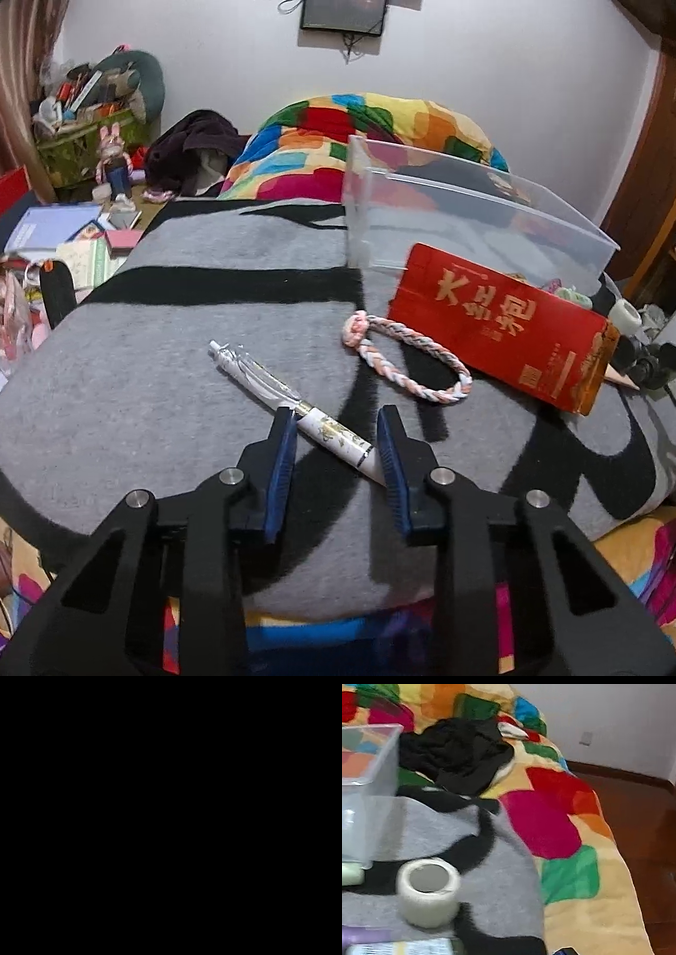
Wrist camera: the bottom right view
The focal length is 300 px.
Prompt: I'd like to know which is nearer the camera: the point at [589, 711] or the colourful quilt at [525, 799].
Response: The colourful quilt at [525, 799] is closer.

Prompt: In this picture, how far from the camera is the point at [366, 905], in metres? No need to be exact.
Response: About 0.17 metres.

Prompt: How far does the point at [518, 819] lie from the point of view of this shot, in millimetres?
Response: About 508 millimetres from the camera.

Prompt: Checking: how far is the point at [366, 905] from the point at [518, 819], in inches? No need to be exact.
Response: 14 inches

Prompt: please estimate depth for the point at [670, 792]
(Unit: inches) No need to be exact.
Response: 87 inches from the camera.

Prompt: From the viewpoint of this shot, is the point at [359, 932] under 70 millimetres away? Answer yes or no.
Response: no

